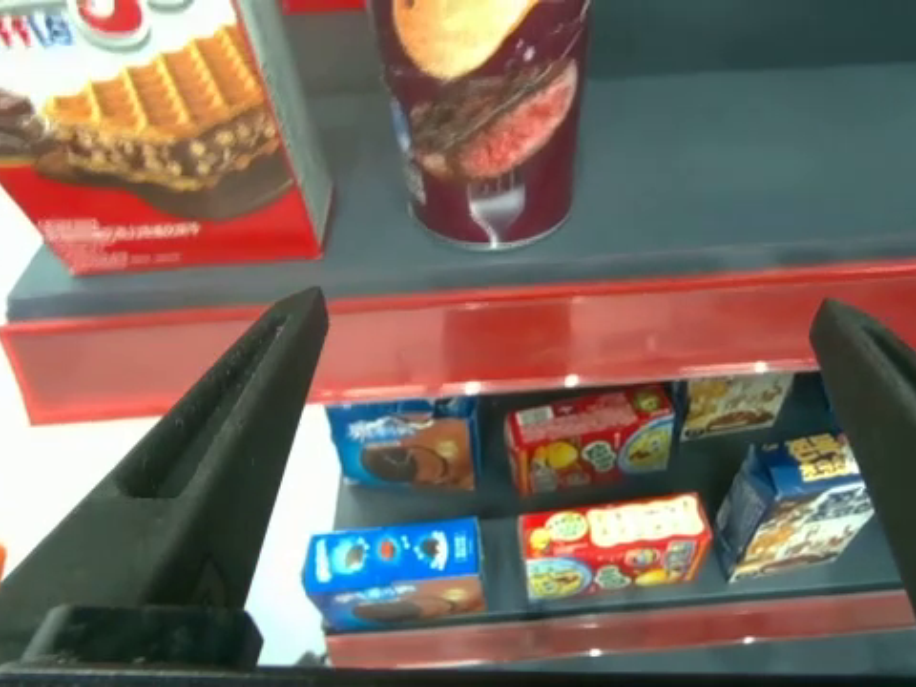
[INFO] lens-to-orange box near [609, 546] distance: 17.9 inches
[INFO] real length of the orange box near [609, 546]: 5.4 inches
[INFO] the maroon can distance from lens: 6.9 inches
